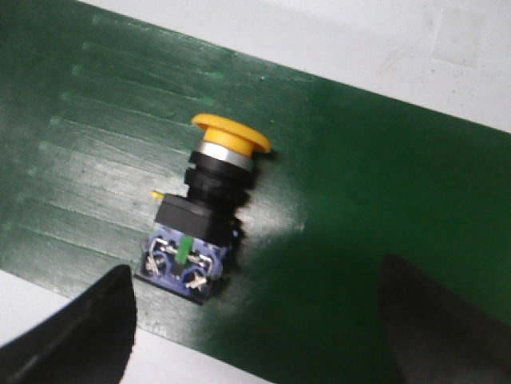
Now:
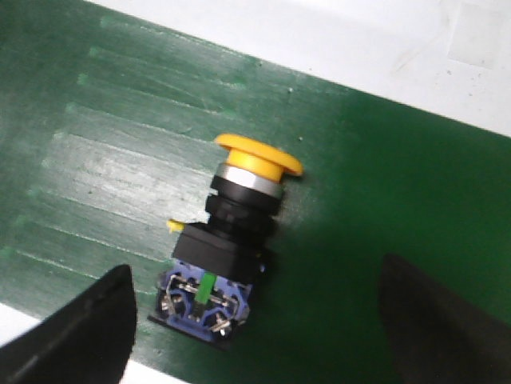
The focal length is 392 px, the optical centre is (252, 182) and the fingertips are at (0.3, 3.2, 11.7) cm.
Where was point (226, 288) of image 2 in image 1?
[202, 249]
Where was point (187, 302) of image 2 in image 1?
[168, 262]
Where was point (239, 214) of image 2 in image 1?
[213, 184]
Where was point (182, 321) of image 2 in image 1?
[164, 278]
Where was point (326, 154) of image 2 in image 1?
[294, 135]
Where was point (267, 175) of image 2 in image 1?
[239, 150]
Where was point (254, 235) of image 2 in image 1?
[227, 203]
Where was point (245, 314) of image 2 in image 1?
[219, 272]
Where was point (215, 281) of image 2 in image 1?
[192, 243]
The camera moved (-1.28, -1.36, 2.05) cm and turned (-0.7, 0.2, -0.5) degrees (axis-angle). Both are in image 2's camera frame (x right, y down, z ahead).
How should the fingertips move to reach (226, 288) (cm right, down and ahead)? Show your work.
In image 1: (202, 249)
Lens distortion: small
Without the rotation = (202, 249) rotated by (0.7, -0.2, 0.5) degrees = (200, 244)
Parallax in y = 244 − 288 = -44 px
Pixels from centre = 244 − 182 = 62 px
Depth = (focal length × move down − pixels from centre × move ahead) ÷ parallax = (392 × (-1.36) − 62 × 2.05) ÷ (-44) = (-533.12 − 127.1) ÷ (-44) = -660.22 ÷ (-44) = 15.0 cm
Right of the camera = (x − centre x) × depth ÷ focal length = (226 − 252) × 15.0 ÷ 392 = -1.0 cm
Down from the camera = (y − centre y) × depth ÷ focal length = (288 − 182) × 15.0 ÷ 392 = 4.1 cm
Offset = (right, down, depth) − fingertips = (-1.0, 4.1, 15.0) − (0.3, 3.2, 11.7) = (-1.3, 0.9, 3.3) cm
Would closing now pinch that exact spot? no
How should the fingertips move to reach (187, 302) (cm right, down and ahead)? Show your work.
In image 1: (168, 262)
Lens distortion: small
Without the rotation = (168, 262) rotated by (0.7, -0.2, 0.5) degrees = (166, 256)
Parallax in y = 256 − 302 = -46 px
Pixels from centre = 256 − 182 = 74 px
Depth = (focal length × move down − pixels from centre × move ahead) ÷ parallax = (392 × (-1.36) − 74 × 2.05) ÷ (-46) = (-533.12 − 151.7) ÷ (-46) = -684.82 ÷ (-46) = 14.9 cm
Right of the camera = (x − centre x) × depth ÷ focal length = (187 − 252) × 14.9 ÷ 392 = -2.5 cm
Down from the camera = (y − centre y) × depth ÷ focal length = (302 − 182) × 14.9 ÷ 392 = 4.6 cm
Offset = (right, down, depth) − fingertips = (-2.5, 4.6, 14.9) − (0.3, 3.2, 11.7) = (-2.8, 1.4, 3.2) cm
Would closing now pinch that exact spot? no
